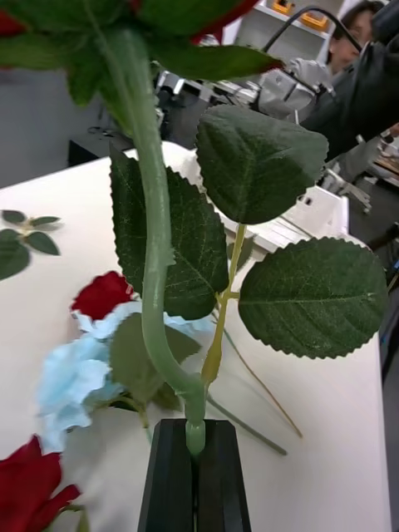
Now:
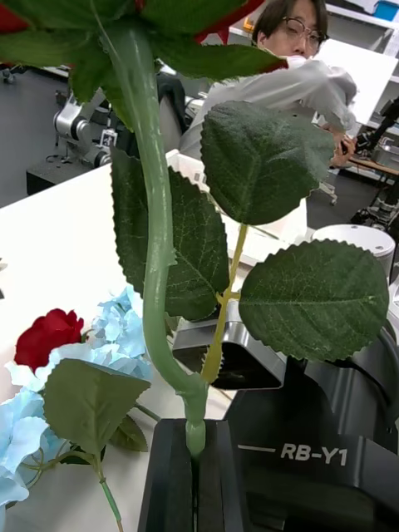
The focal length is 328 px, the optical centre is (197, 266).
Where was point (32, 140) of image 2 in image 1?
[77, 109]
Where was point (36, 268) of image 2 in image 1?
[88, 232]
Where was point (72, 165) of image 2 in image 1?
[113, 138]
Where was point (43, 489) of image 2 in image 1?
[91, 425]
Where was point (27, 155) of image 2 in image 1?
[71, 123]
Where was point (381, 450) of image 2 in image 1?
out of view
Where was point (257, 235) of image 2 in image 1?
[295, 232]
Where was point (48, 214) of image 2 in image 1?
[101, 183]
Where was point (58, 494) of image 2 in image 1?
[103, 432]
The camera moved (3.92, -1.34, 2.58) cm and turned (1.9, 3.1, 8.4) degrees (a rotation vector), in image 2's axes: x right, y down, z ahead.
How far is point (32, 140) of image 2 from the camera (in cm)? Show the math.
In image 1: (77, 109)
Lens distortion: small
With the camera's turn undone = (77, 109) rotated by (-1.9, -3.1, -8.4) degrees = (37, 139)
Parallax in x = 37 - 32 = 5 px, too small to triangulate
Estimated depth: about 305.6 cm
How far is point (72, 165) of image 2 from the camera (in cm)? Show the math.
In image 1: (113, 138)
Lens distortion: small
With the camera's turn undone = (113, 138) rotated by (-1.9, -3.1, -8.4) degrees = (78, 163)
Parallax in x = 78 - 72 = 6 px, too small to triangulate
Estimated depth: about 233.7 cm
